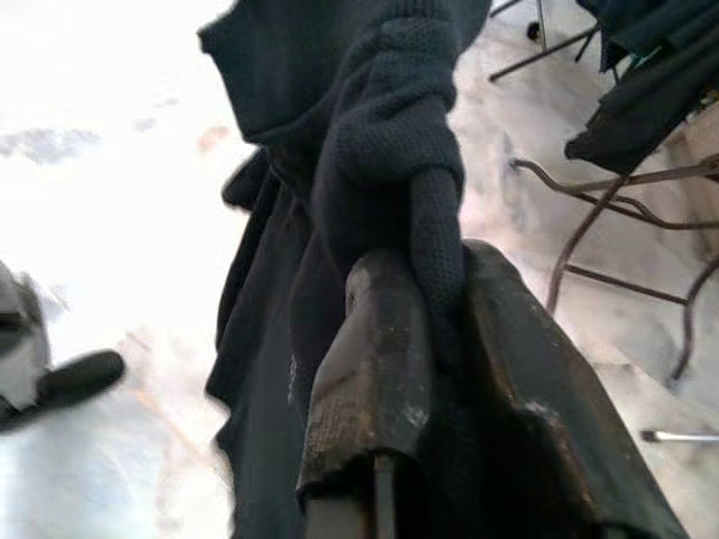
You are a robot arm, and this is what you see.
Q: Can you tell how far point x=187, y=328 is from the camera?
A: Roughly 778 mm.
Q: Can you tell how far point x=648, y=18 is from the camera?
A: Roughly 591 mm.
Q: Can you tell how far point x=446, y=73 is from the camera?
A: Roughly 85 mm.
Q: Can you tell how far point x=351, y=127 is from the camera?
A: Roughly 77 mm.
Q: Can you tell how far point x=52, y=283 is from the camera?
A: Roughly 732 mm.
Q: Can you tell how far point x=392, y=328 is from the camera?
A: Roughly 60 mm.
